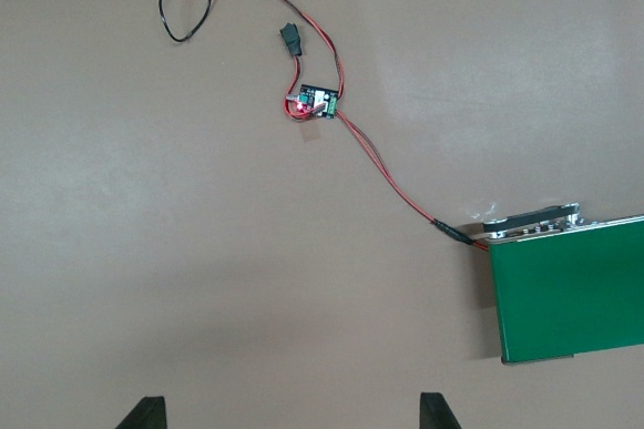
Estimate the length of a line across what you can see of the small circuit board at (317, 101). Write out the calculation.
Real size ≈ 5.1 cm
Edge pixels: (297, 97), (336, 105)
Size in the image = √((336 − 297)² + (105 − 97)²) = 40 px
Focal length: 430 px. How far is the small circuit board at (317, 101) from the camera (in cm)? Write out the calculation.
Distance = focal length × real size / size in the image = 430 × 5.1 / 40 = 54.8 cm
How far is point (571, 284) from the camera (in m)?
0.499
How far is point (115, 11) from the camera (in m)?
0.554
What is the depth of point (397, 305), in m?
0.589
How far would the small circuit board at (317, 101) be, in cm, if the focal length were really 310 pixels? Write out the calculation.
Distance = focal length × real size / size in the image = 310 × 5.1 / 40 = 39.5 cm
